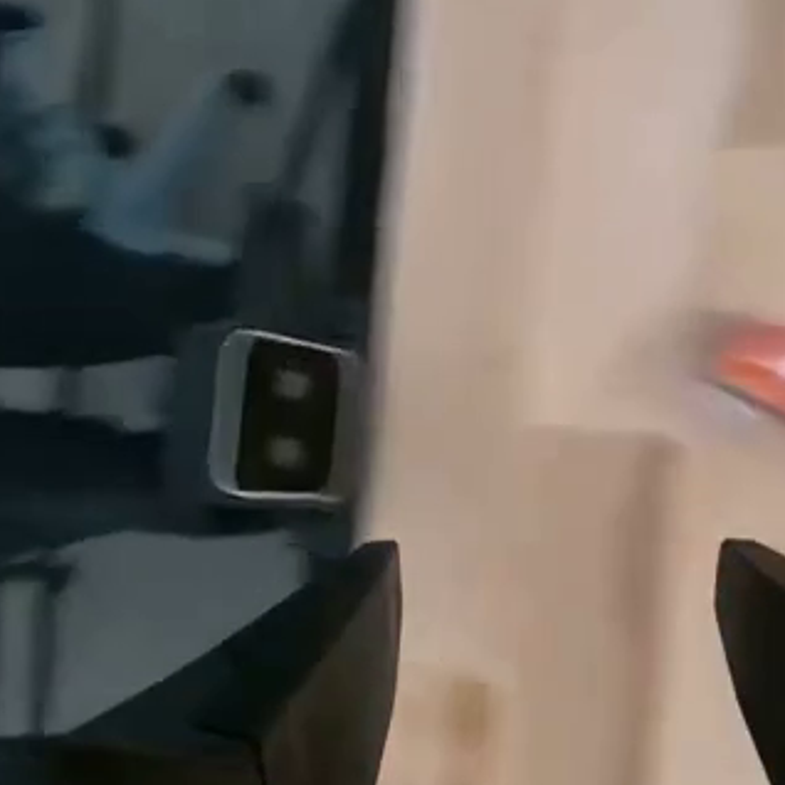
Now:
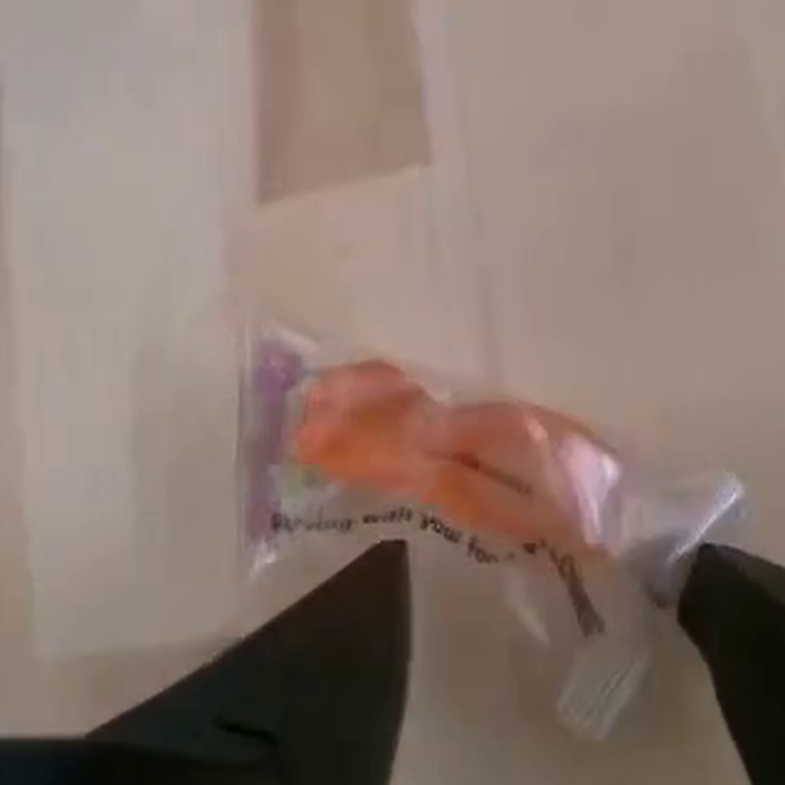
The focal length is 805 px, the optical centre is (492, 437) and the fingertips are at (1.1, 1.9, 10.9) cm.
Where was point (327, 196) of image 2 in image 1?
[777, 156]
